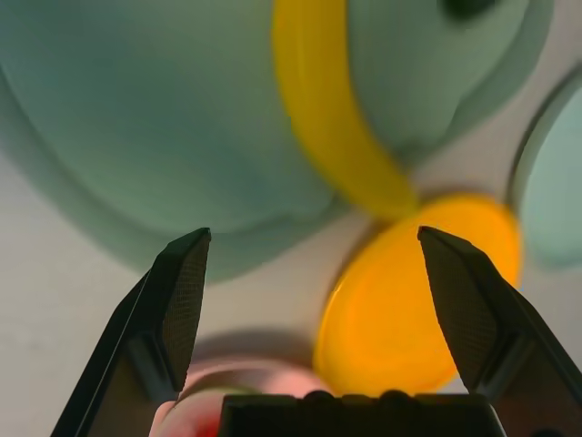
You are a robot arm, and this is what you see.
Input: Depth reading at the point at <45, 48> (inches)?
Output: 6
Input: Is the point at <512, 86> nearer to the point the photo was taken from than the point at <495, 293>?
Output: no
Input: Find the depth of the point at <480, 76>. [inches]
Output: 9
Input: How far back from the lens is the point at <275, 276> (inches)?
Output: 9
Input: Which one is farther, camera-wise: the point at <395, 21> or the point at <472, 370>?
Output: point at <395, 21>
